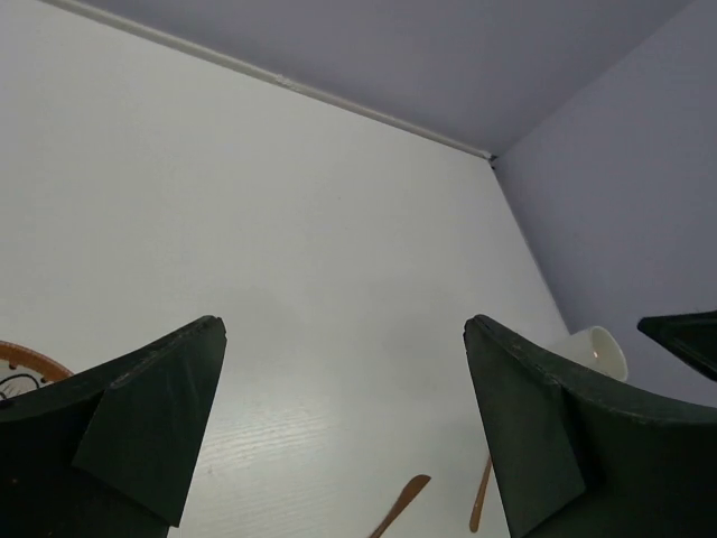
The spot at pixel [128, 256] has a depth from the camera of 393 mm.
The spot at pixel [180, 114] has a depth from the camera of 512 mm.
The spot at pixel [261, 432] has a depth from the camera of 389 mm.
